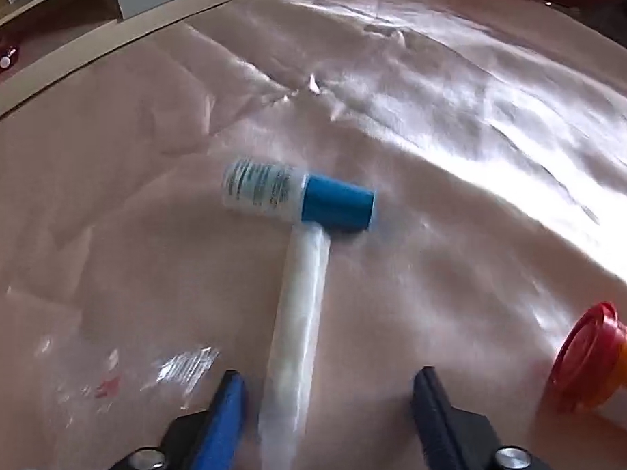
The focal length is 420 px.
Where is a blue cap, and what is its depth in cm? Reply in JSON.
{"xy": [337, 204], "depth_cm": 14.7}
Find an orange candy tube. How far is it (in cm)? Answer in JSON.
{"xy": [606, 368], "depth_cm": 9.8}
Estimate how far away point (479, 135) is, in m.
0.183
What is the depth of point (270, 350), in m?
0.129
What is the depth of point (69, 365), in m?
0.126
